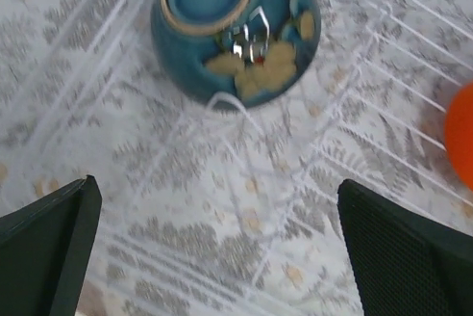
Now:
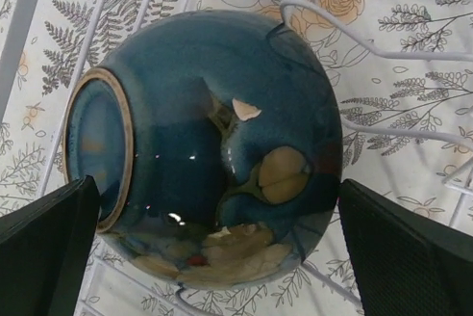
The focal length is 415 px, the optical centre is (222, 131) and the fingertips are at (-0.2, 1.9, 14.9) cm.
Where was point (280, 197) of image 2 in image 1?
[306, 33]
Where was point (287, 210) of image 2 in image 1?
[306, 42]
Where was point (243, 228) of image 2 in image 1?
[289, 45]
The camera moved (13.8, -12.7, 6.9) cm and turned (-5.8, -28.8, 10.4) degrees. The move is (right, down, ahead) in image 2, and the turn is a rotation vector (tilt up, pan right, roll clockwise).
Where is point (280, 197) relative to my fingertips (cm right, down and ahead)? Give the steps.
In image 1: (306, 33)
Lens distortion: small
Without the rotation = (306, 33) rotated by (5.8, 28.8, -10.4) degrees = (548, -88)
Shift in y = -88 - 197 = -285 px
Pixels from centre = -88 - 131 = -219 px
Depth = (focal length * move down - pixels from centre * move ahead) / shift = (415 * (-12.7) - (-219) * 6.9) / (-285) = (-5270.5 - (-1511.1)) / (-285) = -3759.4 / (-285) = 13.2 cm
Right of the camera = (x - centre x) * depth / focal length = (280 - 222) * 13.2 / 415 = 1.8 cm
Down from the camera = (y - centre y) * depth / focal length = (197 - 131) * 13.2 / 415 = 2.1 cm
From the fingertips = (right, down, depth) - fingertips = (1.8, 2.1, 13.2) - (-0.2, 1.9, 14.9) = (2.0, 0.2, -1.7) cm
Between the fingers? maybe
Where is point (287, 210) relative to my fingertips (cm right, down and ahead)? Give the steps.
In image 1: (306, 42)
Lens distortion: small
Without the rotation = (306, 42) rotated by (5.8, 28.8, -10.4) degrees = (549, -76)
Shift in y = -76 - 210 = -286 px
Pixels from centre = -76 - 131 = -207 px
Depth = (focal length * move down - pixels from centre * move ahead) / shift = (415 * (-12.7) - (-207) * 6.9) / (-286) = (-5270.5 - (-1428.3)) / (-286) = -3842.2 / (-286) = 13.4 cm
Right of the camera = (x - centre x) * depth / focal length = (287 - 222) * 13.4 / 415 = 2.1 cm
Down from the camera = (y - centre y) * depth / focal length = (210 - 131) * 13.4 / 415 = 2.6 cm
From the fingertips = (right, down, depth) - fingertips = (2.1, 2.6, 13.4) - (-0.2, 1.9, 14.9) = (2.3, 0.7, -1.5) cm
Between the fingers? maybe
